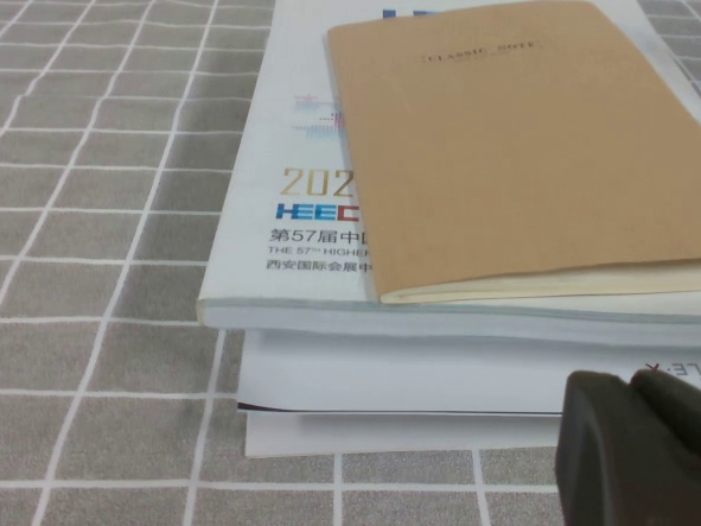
Give a pixel on any books, and its distance along the optical axis in cm. Write "n/a" for anything that's not in the picture. 446,204, 28 cm
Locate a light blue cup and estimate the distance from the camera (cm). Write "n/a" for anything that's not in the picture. n/a
What's the distance between pixel 23,360 and pixel 546,283? Roughly is fine. Tell me briefly. It comes to 20 cm.
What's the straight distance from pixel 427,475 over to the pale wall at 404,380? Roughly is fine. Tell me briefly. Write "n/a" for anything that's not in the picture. n/a
